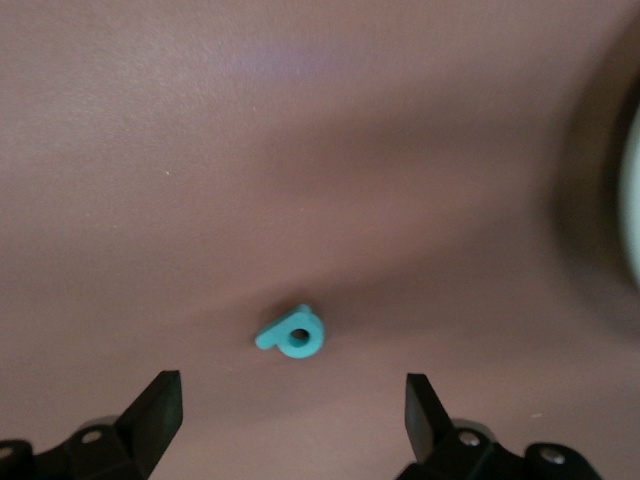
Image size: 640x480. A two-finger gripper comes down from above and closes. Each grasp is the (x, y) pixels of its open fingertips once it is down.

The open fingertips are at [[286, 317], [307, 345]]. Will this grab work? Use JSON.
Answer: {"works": false, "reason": "too_narrow"}

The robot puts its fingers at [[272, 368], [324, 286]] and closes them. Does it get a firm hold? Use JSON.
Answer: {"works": true}

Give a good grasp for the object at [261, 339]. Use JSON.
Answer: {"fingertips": [[265, 301], [320, 364]]}

